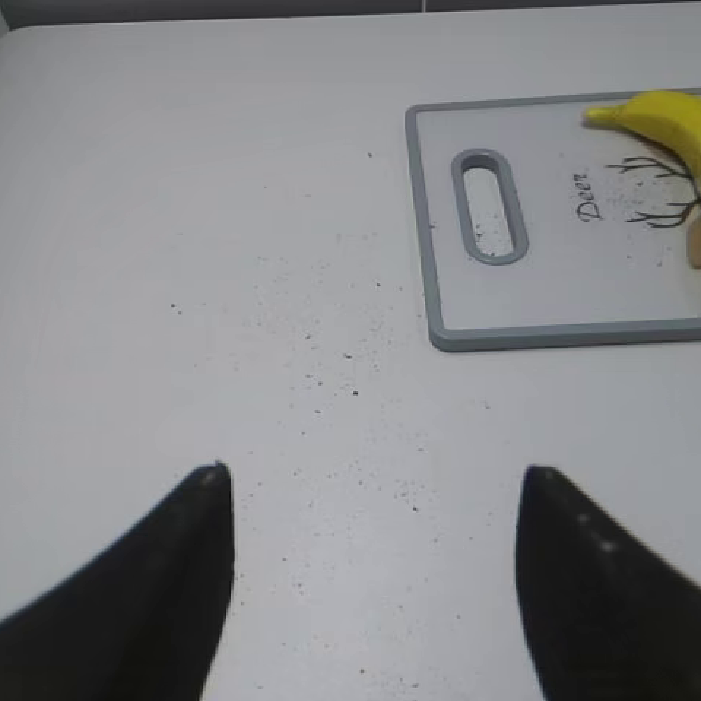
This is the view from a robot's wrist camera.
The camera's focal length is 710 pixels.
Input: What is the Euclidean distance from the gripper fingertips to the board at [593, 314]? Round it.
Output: The board at [593, 314] is 0.32 meters away.
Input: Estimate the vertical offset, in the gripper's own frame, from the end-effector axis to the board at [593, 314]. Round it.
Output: Move the gripper 0.06 meters down.
